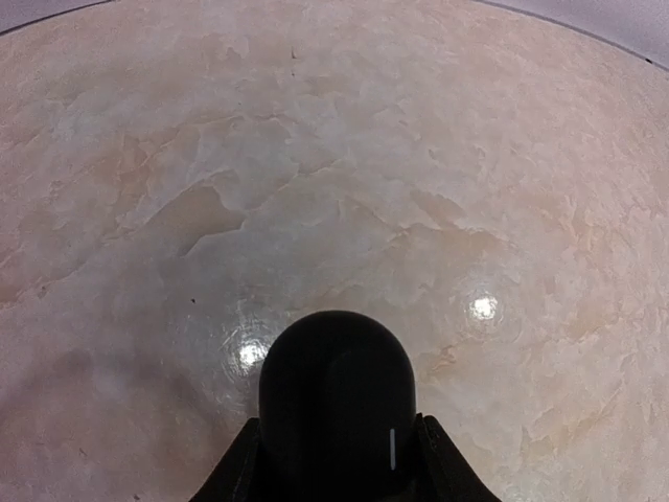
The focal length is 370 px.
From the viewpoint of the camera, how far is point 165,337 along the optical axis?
132mm

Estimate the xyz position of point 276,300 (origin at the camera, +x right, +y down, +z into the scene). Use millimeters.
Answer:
(-23, 19, 145)

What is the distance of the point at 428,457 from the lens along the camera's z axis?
0.07m

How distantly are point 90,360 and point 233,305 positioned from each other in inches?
2.59

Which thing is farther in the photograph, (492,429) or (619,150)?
(619,150)

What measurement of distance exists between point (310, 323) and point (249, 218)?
0.260ft

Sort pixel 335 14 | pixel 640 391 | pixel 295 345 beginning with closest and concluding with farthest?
1. pixel 295 345
2. pixel 640 391
3. pixel 335 14

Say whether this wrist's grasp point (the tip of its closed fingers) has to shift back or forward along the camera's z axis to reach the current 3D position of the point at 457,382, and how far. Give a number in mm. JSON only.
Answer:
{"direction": "forward", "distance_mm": 50}

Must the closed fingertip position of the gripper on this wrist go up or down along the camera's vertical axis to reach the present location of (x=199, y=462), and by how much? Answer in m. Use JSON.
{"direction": "down", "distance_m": 0.029}

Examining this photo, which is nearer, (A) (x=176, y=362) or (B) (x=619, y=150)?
(A) (x=176, y=362)

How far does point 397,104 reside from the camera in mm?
193

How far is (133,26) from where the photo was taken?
0.19 m

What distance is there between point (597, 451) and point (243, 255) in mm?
205

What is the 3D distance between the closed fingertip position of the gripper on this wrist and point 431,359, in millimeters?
65

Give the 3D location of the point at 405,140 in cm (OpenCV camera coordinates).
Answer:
(3.6, -5.8, 18.4)

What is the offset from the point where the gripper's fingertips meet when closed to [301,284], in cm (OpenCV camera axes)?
(-1.5, -3.7, 5.4)

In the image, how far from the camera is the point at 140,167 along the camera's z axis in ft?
0.51

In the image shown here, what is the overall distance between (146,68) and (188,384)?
0.17 m

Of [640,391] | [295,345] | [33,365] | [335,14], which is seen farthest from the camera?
[335,14]

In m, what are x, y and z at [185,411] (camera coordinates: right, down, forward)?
(-0.057, 0.061, 0.124)

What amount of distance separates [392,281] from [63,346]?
0.14 metres

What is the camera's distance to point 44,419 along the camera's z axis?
0.11 meters

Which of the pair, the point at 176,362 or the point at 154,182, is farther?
the point at 154,182

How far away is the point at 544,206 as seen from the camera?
0.19 meters

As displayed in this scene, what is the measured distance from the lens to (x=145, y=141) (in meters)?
0.16

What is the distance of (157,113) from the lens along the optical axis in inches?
6.55

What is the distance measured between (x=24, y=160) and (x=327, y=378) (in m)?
0.20
